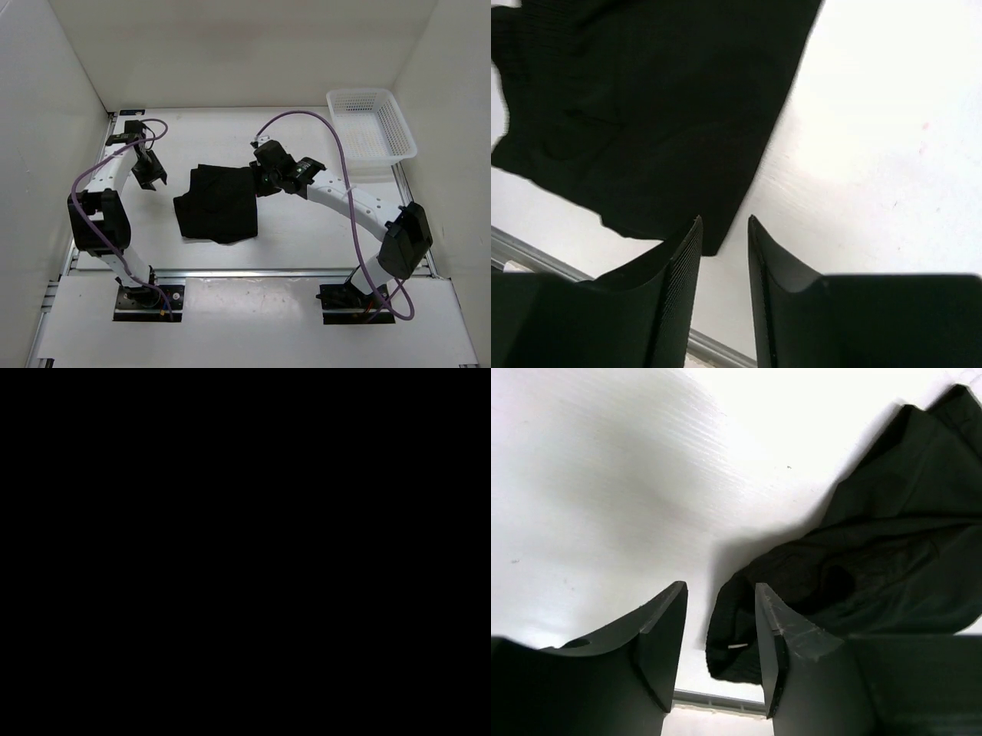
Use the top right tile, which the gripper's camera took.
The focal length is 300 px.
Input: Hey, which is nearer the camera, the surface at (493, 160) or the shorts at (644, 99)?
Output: the shorts at (644, 99)
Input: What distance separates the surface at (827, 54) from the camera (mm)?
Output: 258 mm
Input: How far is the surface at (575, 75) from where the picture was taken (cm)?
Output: 28.3 cm
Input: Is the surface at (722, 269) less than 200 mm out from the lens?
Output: nope
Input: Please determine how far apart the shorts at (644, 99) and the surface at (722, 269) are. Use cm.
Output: 18.5 cm
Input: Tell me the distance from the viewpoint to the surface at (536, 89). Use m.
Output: 0.284 m
